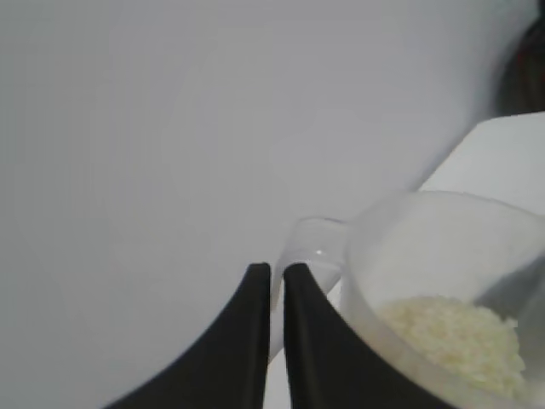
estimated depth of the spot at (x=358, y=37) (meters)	0.63
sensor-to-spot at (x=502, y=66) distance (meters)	1.13
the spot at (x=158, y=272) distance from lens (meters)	0.42
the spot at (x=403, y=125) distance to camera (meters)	0.74
